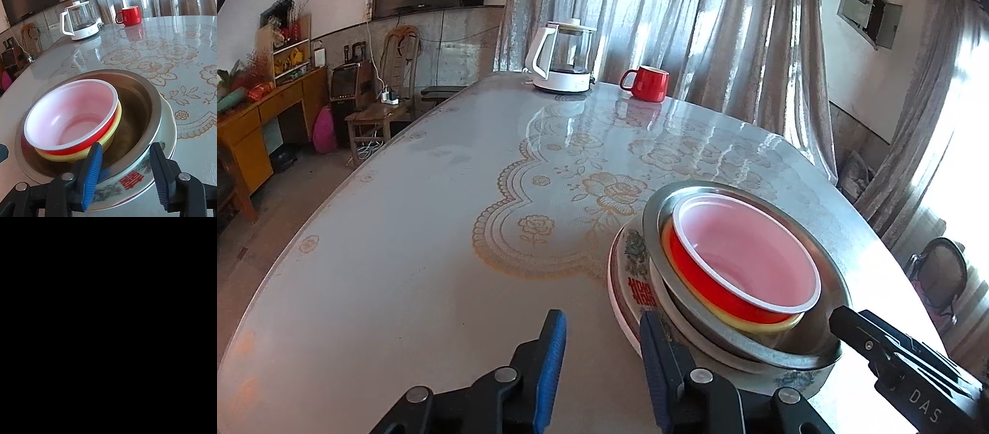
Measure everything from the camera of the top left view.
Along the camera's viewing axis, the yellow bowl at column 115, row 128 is 0.149 meters out.
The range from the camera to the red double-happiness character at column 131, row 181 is 0.133 meters.
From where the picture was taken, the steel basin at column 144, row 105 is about 0.170 meters away.
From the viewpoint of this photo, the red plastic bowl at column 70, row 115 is 0.216 meters away.
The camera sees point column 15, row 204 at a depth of 0.056 meters.
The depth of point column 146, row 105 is 0.166 meters.
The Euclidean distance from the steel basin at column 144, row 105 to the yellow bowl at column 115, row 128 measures 0.045 meters.
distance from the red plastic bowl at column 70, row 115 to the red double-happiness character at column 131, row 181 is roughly 0.124 meters
